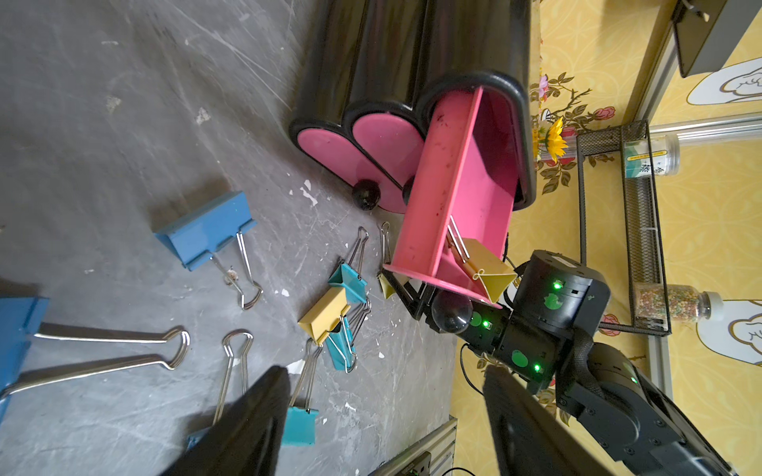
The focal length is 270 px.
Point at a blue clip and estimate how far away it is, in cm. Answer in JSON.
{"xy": [207, 229], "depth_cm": 16.4}
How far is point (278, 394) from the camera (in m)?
0.10
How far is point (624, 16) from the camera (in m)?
0.48
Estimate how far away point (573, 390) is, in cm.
22.9
